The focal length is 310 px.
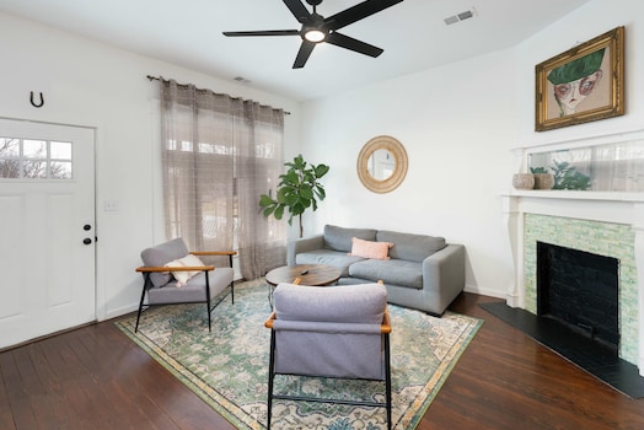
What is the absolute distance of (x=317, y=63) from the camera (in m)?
4.10

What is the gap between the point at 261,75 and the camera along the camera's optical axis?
4.48 metres

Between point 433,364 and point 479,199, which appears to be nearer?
point 433,364

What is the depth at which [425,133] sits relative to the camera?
453 cm

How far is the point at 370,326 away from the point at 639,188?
249 cm

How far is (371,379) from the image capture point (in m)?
1.85

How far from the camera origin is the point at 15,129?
2857 millimetres

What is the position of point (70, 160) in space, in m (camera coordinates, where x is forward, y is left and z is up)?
(3.19, 2.60, 0.56)

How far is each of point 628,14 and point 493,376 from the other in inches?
121

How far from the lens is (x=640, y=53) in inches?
100

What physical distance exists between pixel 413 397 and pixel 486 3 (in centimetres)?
332

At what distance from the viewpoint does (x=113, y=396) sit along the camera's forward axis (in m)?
2.13

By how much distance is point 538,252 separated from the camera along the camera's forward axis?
3434 mm

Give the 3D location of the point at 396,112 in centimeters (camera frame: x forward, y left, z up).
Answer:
(480, -112, 154)

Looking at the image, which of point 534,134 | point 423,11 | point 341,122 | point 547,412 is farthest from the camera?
point 341,122

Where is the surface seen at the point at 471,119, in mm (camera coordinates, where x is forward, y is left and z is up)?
(4133, -1932, 1229)

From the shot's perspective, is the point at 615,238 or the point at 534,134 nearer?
the point at 615,238

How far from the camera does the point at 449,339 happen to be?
2.92 meters

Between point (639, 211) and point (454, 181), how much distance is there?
2063mm

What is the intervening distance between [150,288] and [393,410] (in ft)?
8.62

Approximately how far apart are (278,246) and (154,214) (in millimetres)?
2110

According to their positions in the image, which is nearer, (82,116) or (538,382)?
(538,382)

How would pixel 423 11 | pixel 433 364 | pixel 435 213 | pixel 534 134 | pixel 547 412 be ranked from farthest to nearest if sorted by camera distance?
pixel 435 213
pixel 534 134
pixel 423 11
pixel 433 364
pixel 547 412
